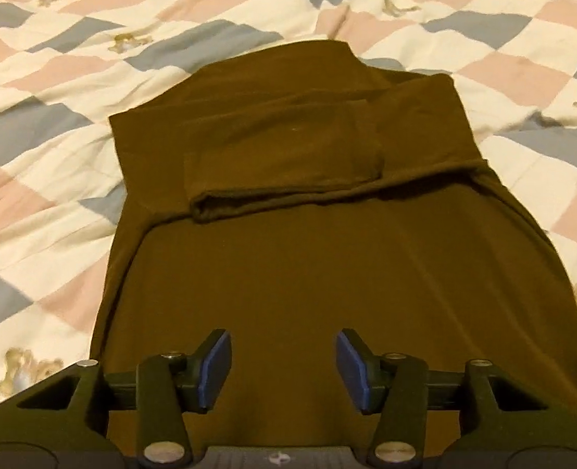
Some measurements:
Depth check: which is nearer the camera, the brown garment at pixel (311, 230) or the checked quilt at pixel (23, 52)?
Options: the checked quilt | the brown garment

the brown garment

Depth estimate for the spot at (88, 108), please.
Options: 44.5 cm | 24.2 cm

44.5 cm

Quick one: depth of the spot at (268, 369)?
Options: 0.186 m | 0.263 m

0.263 m

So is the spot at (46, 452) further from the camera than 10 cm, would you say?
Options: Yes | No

No

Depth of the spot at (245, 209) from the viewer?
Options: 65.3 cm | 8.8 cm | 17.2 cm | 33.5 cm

33.5 cm

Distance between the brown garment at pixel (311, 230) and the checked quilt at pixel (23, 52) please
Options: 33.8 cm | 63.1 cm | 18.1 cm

63.1 cm

